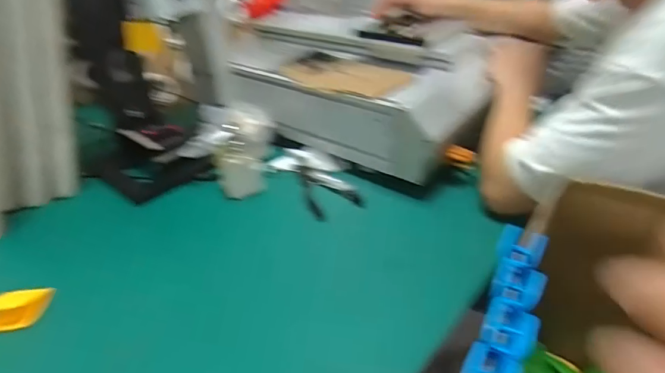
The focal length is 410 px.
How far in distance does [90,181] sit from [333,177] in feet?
1.365

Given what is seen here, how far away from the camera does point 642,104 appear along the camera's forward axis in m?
0.455

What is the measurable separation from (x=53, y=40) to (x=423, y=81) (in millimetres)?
547

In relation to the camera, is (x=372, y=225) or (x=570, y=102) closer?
(x=570, y=102)

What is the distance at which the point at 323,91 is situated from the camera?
0.648 meters

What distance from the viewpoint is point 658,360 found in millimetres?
85

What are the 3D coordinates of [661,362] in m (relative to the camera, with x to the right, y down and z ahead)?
(0.068, 0.036, 0.085)

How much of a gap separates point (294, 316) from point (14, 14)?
56.2cm

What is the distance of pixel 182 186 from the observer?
2.312 feet

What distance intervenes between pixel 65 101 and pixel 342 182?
0.449 meters

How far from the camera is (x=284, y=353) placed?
0.588 meters

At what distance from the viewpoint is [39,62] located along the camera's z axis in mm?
586

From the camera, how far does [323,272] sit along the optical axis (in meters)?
0.624

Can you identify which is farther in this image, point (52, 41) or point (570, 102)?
point (52, 41)

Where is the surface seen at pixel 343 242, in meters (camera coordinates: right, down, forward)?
(0.017, 0.087, 0.634)

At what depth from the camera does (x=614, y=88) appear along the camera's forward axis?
1.518ft

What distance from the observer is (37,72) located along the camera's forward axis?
23.21 inches

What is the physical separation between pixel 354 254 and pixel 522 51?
1.511 ft

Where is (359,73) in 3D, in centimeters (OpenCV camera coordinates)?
(4.6, -19.1, 69.5)

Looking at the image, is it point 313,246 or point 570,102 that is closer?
point 570,102

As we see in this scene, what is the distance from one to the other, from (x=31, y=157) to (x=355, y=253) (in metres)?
0.522
